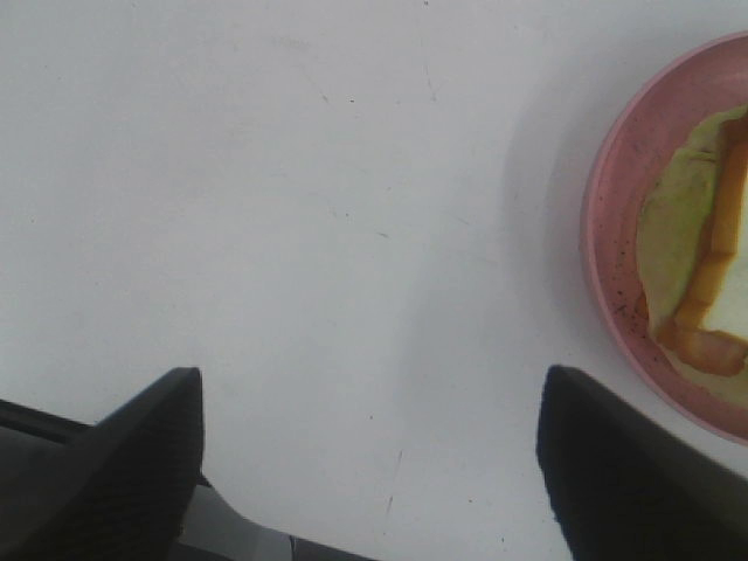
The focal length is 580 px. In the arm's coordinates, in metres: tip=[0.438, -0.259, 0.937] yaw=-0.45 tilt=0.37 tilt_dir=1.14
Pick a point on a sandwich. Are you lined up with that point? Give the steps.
Sandwich: at (701, 275)
Going straight down, the gripper lands at: (367, 316)
Gap right in the image ≈ 0.155 m
Gap up in the image ≈ 0.025 m
Image right, in the arm's axes = (cos(yaw), sin(yaw)) = (cos(-0.45), sin(-0.45)) = (0.900, -0.435)
Image up, in the arm's axes = (-sin(yaw), cos(yaw)) = (0.435, 0.900)
Move = gap right × image right + gap up × image up = 0.155 × (0.900, -0.435) + 0.025 × (0.435, 0.900) = (0.150, -0.045) m
Target = tip + move = (0.438, -0.259) + (0.150, -0.045) = (0.588, -0.304) m
Distance to move = √(0.150² + (-0.045)²) = 0.157 m
Lined up (within 0.02 m)? 0.157 ≥ 0.02, so no
